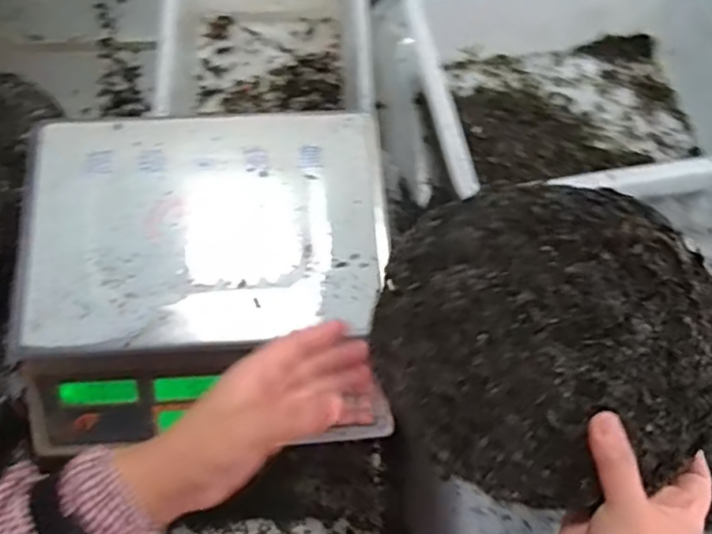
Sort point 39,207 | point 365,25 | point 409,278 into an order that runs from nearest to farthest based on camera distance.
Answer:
1. point 409,278
2. point 39,207
3. point 365,25

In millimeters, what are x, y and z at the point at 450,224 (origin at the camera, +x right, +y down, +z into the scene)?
(63, -28, 420)

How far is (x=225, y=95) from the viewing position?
0.909 meters

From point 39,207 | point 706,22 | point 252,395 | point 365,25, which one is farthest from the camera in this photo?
point 365,25

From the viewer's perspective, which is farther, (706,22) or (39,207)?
(706,22)

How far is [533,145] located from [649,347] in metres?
0.358

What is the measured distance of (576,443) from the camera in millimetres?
395

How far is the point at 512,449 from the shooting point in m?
0.401

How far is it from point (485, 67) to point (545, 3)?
0.412 ft

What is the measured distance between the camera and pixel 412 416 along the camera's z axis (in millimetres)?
412

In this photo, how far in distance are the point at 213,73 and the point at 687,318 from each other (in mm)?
740

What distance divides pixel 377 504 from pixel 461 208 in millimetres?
441

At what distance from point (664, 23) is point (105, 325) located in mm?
729

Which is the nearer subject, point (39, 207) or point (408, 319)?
point (408, 319)

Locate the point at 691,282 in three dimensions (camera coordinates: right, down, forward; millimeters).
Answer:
(204, 9, 391)

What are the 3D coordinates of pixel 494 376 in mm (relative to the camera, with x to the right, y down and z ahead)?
(89, 71, 408)

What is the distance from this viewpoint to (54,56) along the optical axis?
2.978 ft

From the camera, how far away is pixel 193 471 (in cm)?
35.7

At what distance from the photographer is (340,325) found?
0.452 metres

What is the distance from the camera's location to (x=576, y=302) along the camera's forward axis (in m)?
0.400

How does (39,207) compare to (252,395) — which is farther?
(39,207)

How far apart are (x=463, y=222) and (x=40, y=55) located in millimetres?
791

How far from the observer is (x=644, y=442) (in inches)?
15.28
